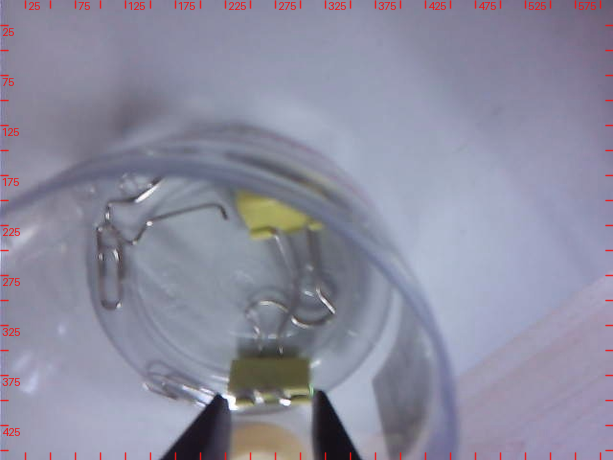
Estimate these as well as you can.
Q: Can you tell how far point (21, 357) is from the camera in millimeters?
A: 148 mm
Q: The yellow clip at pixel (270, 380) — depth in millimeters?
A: 141 mm
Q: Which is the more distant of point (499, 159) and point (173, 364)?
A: Point (173, 364)
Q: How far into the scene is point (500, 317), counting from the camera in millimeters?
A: 143 mm
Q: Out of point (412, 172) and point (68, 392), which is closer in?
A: Point (412, 172)
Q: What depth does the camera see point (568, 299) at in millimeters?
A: 141 mm
